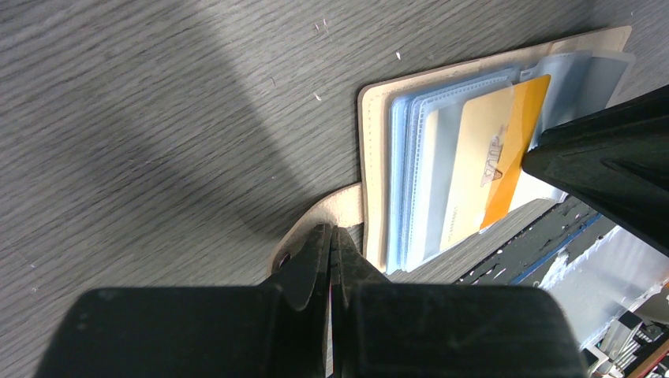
**what is distance of the surface at (155, 153) to the camera
[inches] Answer in JSON.**
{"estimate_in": 4.0}

**Where along the depth axis is the surface at (616, 83), counting from the camera, in inches? Answer in JSON.**
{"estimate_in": 7.7}

**Estimate how far from the lens the surface at (188, 239) is. [inches] Answer in JSON.**
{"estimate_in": 4.8}

**Between the surface at (570, 75) and the surface at (256, 25), which is further from where the shot was taken? Answer in JSON.**
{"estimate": "surface at (570, 75)"}

**Report the depth value at the surface at (343, 109). [inches] Answer in JSON.**
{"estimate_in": 4.9}

**does the camera sit more than 13 inches from the surface at (499, 139)
Answer in JSON.**
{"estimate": false}

**Give the 3D distance separating the surface at (616, 83) and the surface at (256, 25). [inches] Answer in JSON.**
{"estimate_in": 8.3}

